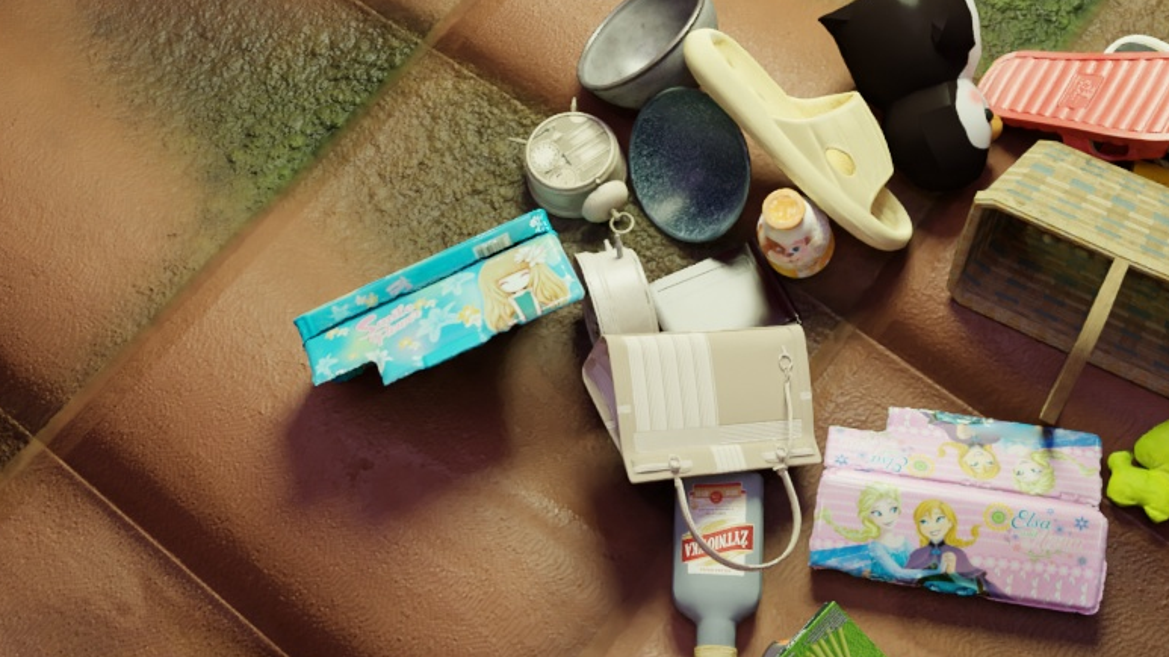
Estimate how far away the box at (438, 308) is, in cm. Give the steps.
Opposite edges: (308, 364), (564, 251)
True span: about 23.3 cm
Apparent span = sqrt((564 - 308)^2 + (364 - 251)^2) = 280 px
Focal length: about 1390 px
Distance = focal length * true span / apparent span = 1390 * 23.3 / 280 = 115.7 cm
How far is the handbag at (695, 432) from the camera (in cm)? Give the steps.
Opposite edges: (735, 329), (735, 573)
True span: about 19.2 cm
Apparent span = 573 - 329 = 244 px
Distance = focal length * true span / apparent span = 1390 * 19.2 / 244 = 109.4 cm
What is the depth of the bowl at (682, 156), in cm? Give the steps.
Opposite edges: (687, 87), (687, 244)
True span: about 14.0 cm
Apparent span = 244 - 87 = 157 px
Distance = focal length * true span / apparent span = 1390 * 14.0 / 157 = 123.9 cm
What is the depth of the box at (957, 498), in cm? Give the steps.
Opposite edges: (818, 486), (1108, 528)
True span: about 23.5 cm
Apparent span = sqrt((1108 - 818)^2 + (528 - 486)^2) = 293 px
Distance = focal length * true span / apparent span = 1390 * 23.5 / 293 = 111.5 cm
